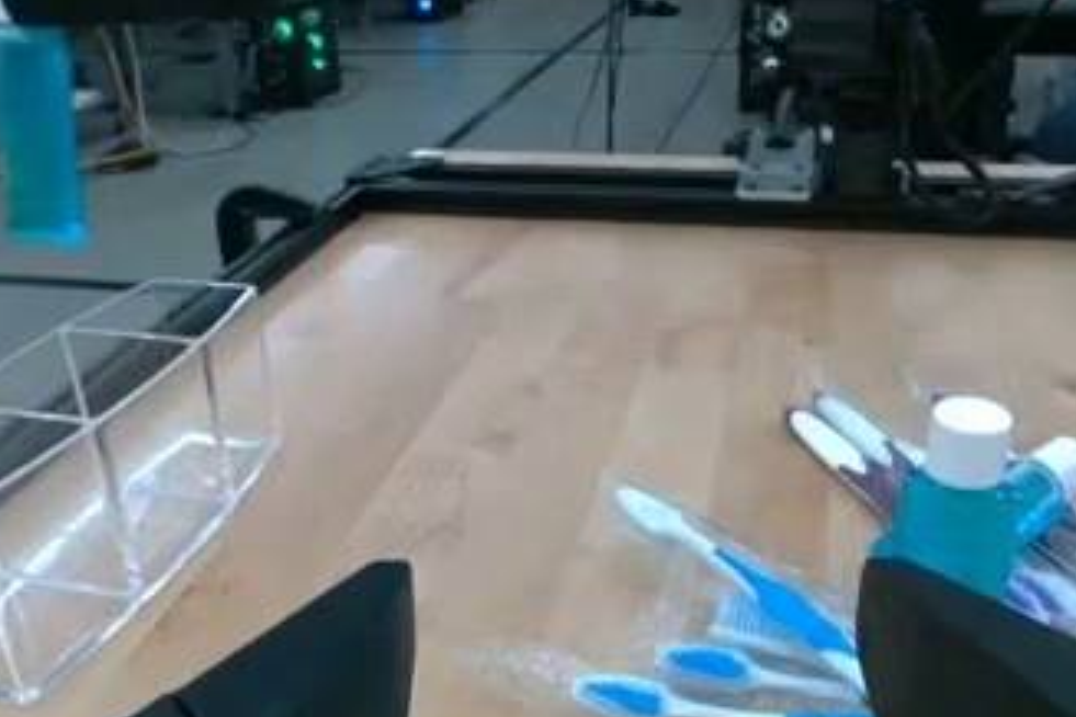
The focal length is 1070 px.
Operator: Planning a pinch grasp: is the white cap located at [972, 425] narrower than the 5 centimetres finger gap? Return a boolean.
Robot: true
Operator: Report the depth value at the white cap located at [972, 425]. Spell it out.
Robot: thirty-one centimetres
